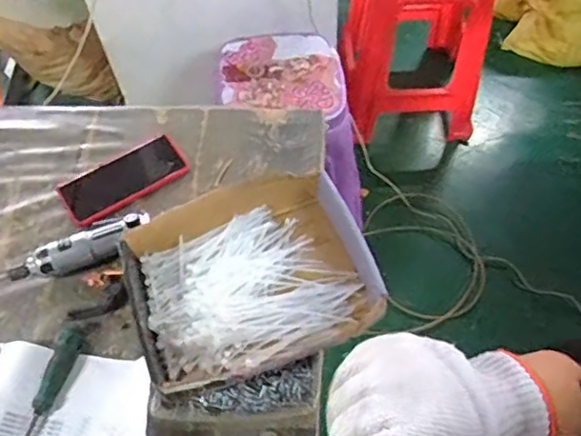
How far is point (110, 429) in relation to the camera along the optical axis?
612 millimetres

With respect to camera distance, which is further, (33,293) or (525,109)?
(525,109)

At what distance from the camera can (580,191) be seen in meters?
1.806

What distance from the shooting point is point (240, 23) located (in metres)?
1.530

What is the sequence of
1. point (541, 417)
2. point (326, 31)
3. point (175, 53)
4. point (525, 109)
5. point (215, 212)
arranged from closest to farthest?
1. point (541, 417)
2. point (215, 212)
3. point (326, 31)
4. point (175, 53)
5. point (525, 109)

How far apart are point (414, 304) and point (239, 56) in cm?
77.9

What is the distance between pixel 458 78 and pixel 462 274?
58.1cm

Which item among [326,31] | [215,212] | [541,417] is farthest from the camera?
[326,31]

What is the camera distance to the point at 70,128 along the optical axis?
2.786 ft

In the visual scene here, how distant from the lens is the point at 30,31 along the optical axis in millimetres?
1609

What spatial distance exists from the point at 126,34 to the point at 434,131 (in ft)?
3.182

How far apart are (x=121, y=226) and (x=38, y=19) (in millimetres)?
1171

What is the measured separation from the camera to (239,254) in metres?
0.657

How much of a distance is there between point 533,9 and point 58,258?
205.3 cm

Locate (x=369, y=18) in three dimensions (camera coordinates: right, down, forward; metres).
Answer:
(0.214, -0.544, 1.593)

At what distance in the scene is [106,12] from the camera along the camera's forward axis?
1.488 m

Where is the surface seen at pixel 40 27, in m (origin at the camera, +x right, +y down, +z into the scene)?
(-0.691, -0.528, 1.614)

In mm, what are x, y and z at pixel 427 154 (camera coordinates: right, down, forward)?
(435, -202, 1860)

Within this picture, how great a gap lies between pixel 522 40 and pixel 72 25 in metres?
1.566

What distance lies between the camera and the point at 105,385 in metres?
0.648

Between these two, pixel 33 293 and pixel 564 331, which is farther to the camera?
pixel 564 331

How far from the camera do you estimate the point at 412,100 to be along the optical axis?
5.741 ft
